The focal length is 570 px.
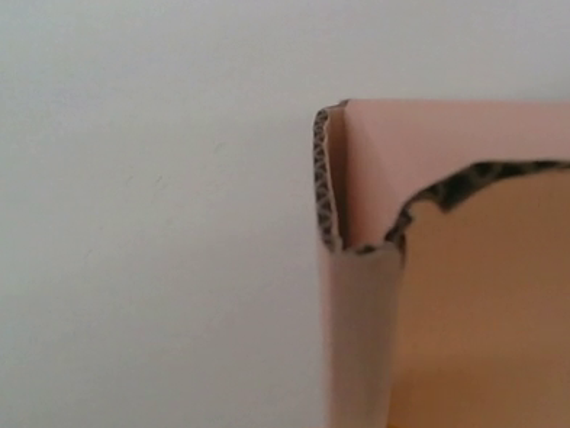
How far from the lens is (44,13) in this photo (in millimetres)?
239

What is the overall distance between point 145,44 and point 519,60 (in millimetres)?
148

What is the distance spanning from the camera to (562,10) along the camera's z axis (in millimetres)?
237

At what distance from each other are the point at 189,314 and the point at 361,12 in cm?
14.3

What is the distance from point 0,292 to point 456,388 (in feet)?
0.457

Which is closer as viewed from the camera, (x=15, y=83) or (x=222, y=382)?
(x=222, y=382)

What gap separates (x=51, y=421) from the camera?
16.1 centimetres

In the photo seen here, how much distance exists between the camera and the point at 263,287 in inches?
7.06

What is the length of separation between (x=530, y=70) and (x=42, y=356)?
0.663ft

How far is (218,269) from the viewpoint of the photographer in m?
0.183

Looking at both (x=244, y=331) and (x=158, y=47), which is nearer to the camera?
(x=244, y=331)

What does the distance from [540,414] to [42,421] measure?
133mm

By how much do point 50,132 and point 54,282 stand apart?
0.058m

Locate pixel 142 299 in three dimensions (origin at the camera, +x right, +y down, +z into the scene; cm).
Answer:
(-4.4, 2.7, 17.9)

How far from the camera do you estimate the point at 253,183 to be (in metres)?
0.198

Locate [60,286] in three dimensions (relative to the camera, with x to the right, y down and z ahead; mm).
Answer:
(-70, 23, 181)

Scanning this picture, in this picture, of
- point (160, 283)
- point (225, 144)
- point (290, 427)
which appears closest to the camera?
point (290, 427)

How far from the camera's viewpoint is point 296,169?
0.201 meters

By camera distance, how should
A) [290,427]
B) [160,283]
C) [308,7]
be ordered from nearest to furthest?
[290,427], [160,283], [308,7]

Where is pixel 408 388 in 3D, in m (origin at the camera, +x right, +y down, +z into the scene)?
(0.028, 0.039, 0.124)

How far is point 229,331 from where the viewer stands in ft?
0.567

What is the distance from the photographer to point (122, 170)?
202mm

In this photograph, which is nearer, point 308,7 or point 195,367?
point 195,367
